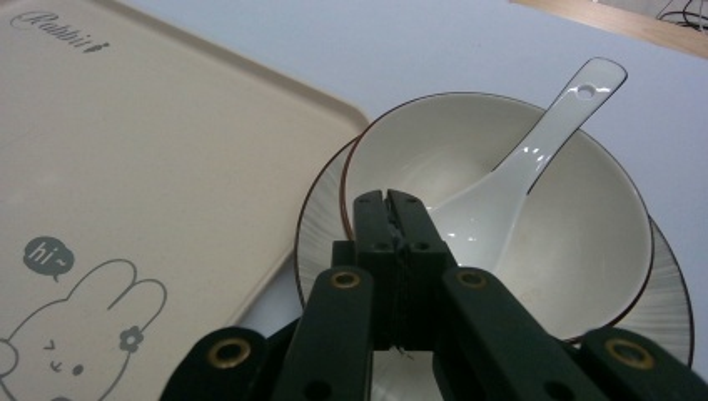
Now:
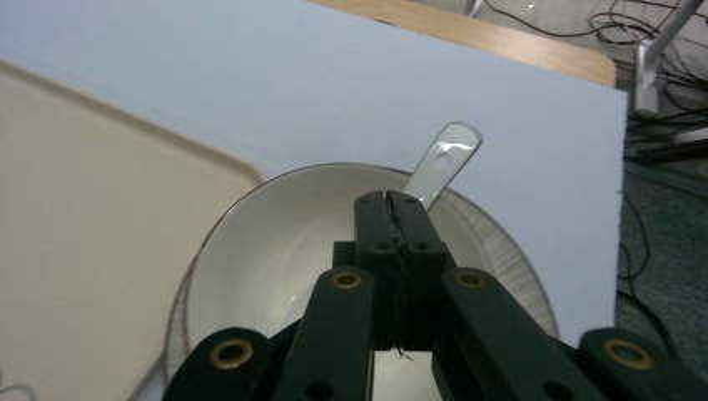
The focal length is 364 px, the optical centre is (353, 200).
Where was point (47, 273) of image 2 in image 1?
[168, 188]
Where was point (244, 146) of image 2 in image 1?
[342, 93]
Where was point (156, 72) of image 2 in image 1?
[254, 22]
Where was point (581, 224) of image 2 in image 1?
[689, 193]
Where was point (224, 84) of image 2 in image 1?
[319, 37]
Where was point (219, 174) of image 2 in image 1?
[321, 116]
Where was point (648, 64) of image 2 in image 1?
out of view
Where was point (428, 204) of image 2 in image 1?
[567, 135]
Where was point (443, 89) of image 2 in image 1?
[537, 55]
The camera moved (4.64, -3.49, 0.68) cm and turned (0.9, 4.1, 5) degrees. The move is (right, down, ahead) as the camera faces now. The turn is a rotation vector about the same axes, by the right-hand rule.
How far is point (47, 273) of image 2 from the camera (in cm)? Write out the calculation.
In image 1: (168, 188)
Lens distortion: small
With the camera's turn undone = (168, 188) rotated by (-0.9, -4.1, -5) degrees = (134, 211)
Shift in x = 134 - 47 = 87 px
Pixels from centre = 134 - 353 = -219 px
Depth = (focal length * move right - pixels from centre * move ahead) / shift = (364 * 4.64 - (-219) * 0.68) / 87 = (1688.96 - (-148.92)) / 87 = 1837.88 / 87 = 21.1 cm
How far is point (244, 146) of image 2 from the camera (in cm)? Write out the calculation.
In image 1: (342, 93)
Lens distortion: small
With the camera's turn undone = (342, 93) rotated by (-0.9, -4.1, -5) degrees = (307, 101)
Shift in x = 307 - 244 = 63 px
Pixels from centre = 307 - 353 = -46 px
Depth = (focal length * move right - pixels from centre * move ahead) / shift = (364 * 4.64 - (-46) * 0.68) / 63 = (1688.96 - (-31.28)) / 63 = 1720.24 / 63 = 27.3 cm
